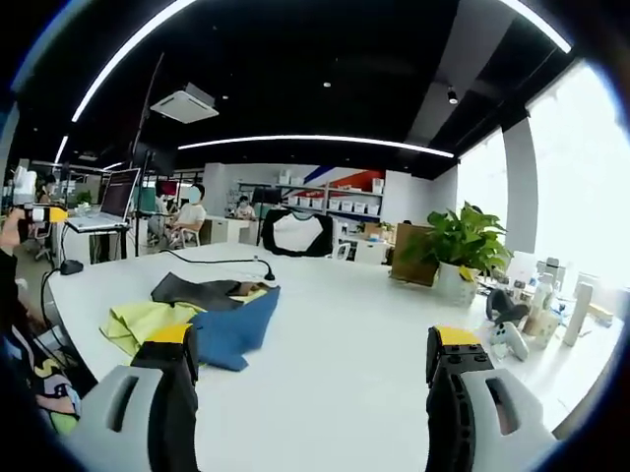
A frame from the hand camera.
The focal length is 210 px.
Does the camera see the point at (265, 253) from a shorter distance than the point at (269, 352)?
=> No
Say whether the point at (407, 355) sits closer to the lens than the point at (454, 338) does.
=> No
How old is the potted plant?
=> I can't tell the plant's age from a photo.
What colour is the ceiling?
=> black
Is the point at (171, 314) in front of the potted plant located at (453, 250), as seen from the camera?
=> Yes
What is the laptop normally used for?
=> computer work
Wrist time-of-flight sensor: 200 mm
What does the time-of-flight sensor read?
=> 200 mm
